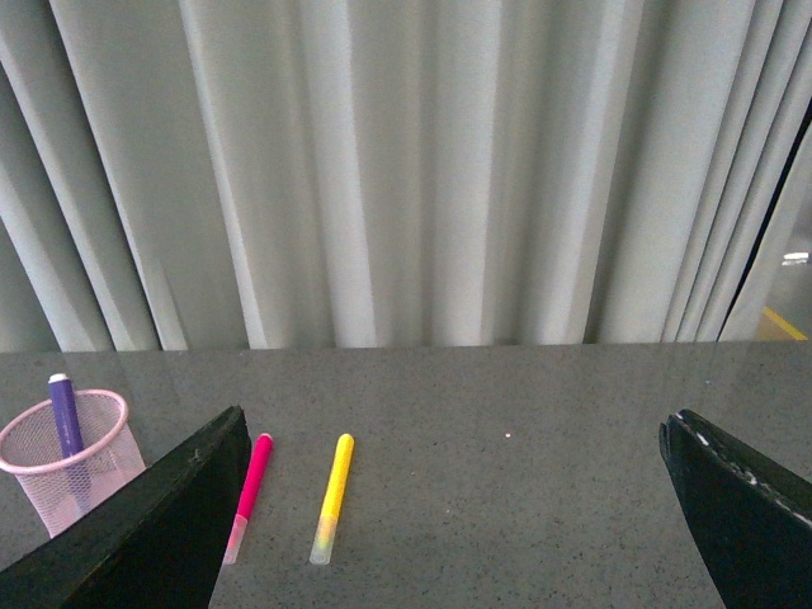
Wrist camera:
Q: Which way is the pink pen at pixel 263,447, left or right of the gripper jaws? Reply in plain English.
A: Relative to the gripper, the pink pen at pixel 263,447 is on the left.
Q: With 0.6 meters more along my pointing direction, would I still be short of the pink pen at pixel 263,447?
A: No.
